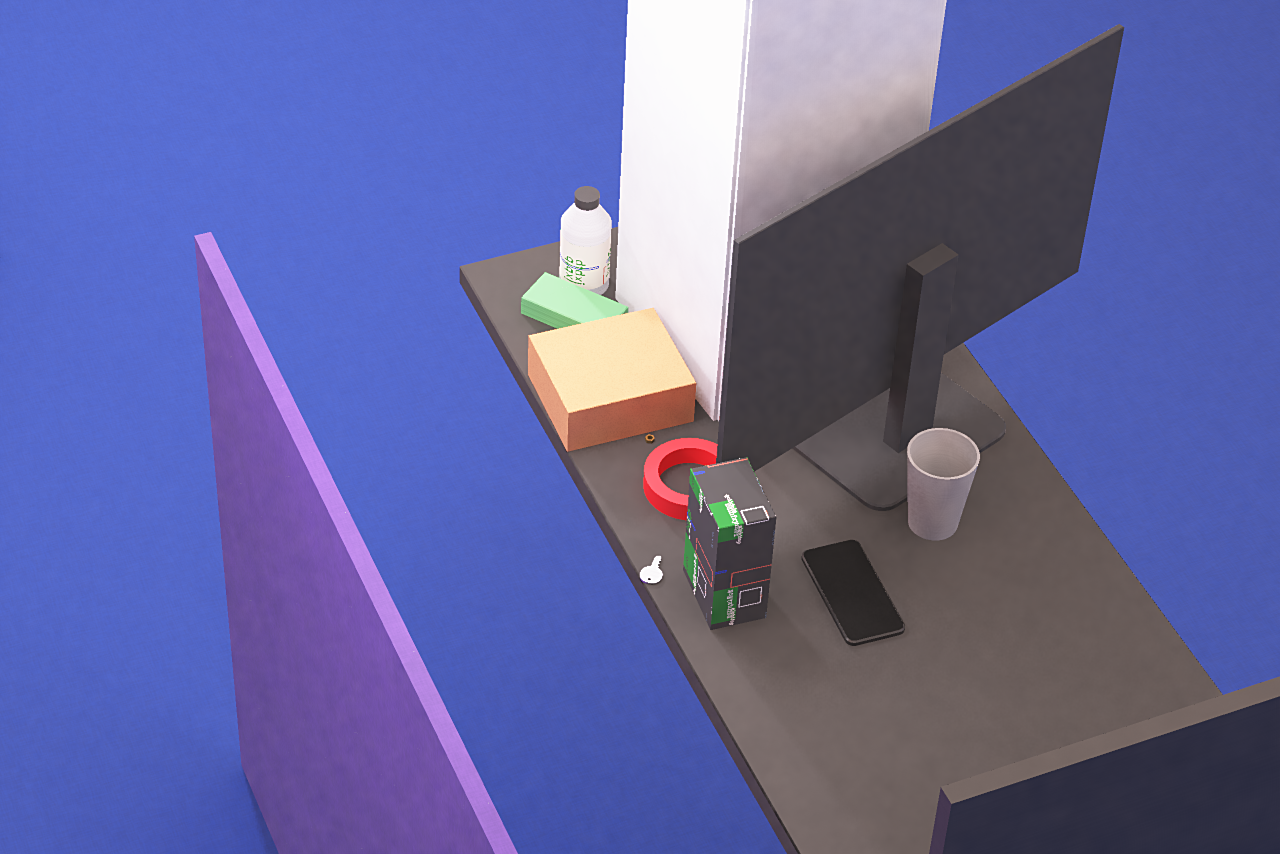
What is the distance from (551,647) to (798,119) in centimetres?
131.2

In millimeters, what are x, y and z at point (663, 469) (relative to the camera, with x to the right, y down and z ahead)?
(27, 48, 3321)

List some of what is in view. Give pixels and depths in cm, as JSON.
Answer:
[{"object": "block", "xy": [566, 303], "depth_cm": 348.1}, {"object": "bottle", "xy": [586, 242], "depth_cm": 346.7}]

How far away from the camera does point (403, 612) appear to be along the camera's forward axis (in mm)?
4261

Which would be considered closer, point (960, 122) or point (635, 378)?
point (960, 122)

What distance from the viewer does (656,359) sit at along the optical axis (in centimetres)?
336.5

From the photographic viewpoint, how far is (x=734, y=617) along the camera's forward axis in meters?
3.15

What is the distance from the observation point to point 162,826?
13.013 ft

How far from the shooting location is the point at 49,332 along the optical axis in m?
4.66

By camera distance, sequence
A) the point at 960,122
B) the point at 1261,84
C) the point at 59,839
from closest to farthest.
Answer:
the point at 960,122, the point at 59,839, the point at 1261,84

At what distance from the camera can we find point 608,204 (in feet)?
16.20

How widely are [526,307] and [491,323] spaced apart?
0.05 meters

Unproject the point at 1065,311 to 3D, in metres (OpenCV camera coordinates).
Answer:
(0.696, -0.189, 4.789)

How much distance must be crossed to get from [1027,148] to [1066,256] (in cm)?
24.1

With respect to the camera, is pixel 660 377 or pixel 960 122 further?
pixel 660 377

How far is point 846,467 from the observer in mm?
3326

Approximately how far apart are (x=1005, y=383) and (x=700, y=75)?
1.65 metres

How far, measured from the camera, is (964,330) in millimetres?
3347
